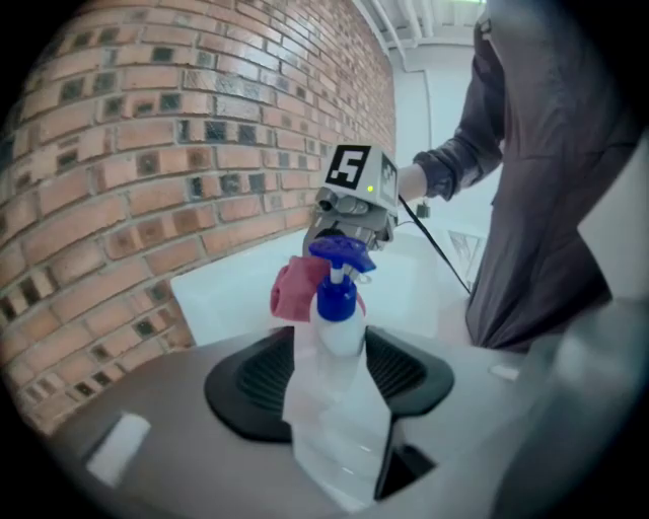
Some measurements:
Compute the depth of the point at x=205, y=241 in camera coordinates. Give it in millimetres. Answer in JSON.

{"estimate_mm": 289}

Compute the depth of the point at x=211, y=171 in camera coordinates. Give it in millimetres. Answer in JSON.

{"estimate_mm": 256}

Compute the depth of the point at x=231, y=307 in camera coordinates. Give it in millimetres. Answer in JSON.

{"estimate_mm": 256}

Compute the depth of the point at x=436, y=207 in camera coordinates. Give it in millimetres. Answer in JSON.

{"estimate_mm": 1257}

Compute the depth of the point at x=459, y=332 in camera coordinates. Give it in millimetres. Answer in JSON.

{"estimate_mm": 221}

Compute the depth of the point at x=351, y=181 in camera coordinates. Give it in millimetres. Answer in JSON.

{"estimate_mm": 152}

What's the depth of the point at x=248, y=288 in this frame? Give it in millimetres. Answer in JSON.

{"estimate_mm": 307}

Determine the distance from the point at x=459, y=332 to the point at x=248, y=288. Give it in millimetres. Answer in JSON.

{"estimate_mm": 441}

